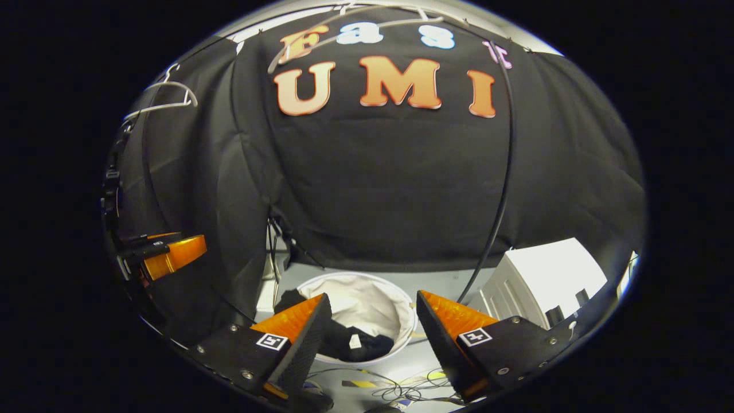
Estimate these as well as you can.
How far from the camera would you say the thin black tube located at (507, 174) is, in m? 0.367 m
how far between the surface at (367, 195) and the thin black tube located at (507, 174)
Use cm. 68.8 cm
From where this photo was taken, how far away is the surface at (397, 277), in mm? 1118 mm
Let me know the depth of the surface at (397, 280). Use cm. 109.8 cm
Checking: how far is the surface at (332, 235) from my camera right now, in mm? 1097 mm
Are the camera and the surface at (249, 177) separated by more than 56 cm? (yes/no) yes
